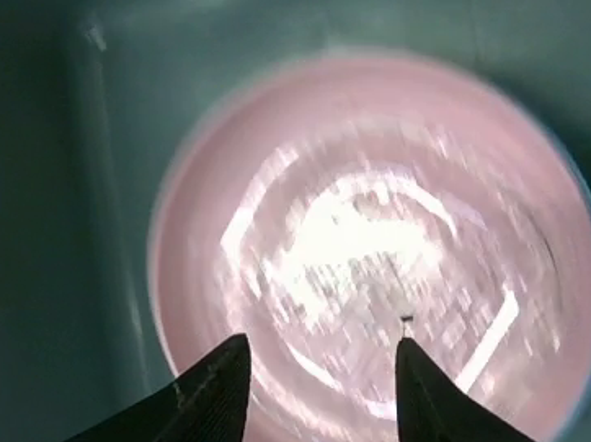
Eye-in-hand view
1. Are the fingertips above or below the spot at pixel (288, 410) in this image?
Above
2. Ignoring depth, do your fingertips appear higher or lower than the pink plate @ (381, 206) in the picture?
Lower
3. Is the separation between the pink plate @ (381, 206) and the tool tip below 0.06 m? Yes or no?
No
